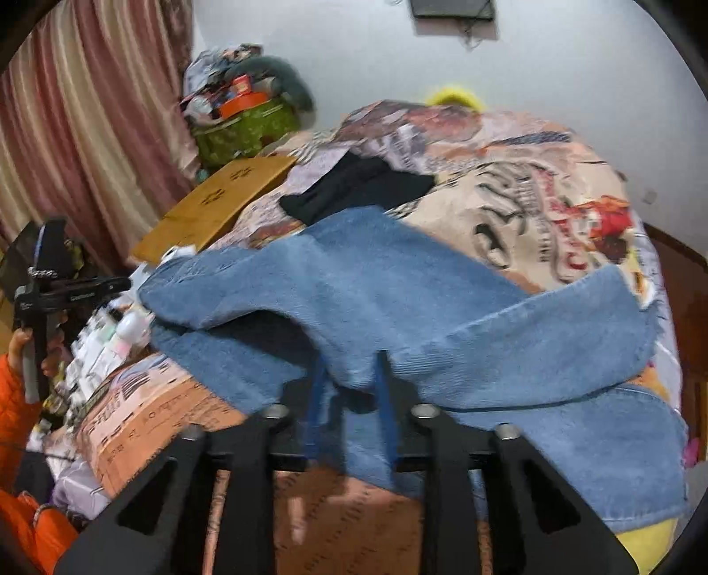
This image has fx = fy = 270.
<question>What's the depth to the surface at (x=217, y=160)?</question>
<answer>~1502 millimetres.</answer>
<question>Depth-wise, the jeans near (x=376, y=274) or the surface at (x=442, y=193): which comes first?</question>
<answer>The jeans near (x=376, y=274).</answer>
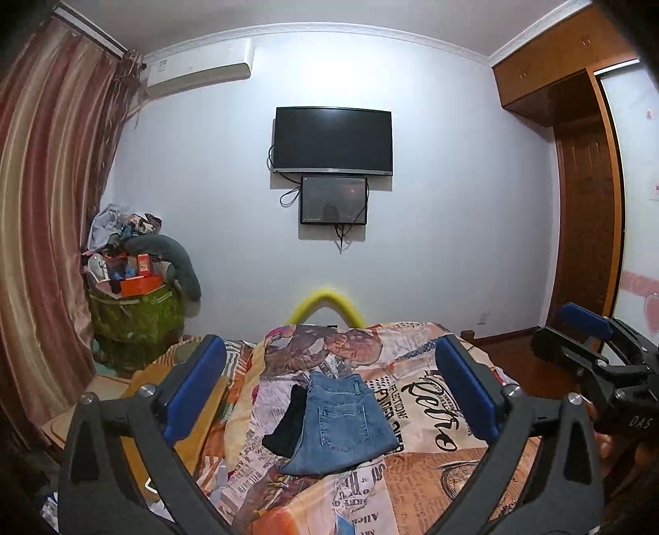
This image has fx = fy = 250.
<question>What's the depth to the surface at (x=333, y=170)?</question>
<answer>~1433 millimetres.</answer>
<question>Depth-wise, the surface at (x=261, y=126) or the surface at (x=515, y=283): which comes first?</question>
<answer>The surface at (x=261, y=126).</answer>
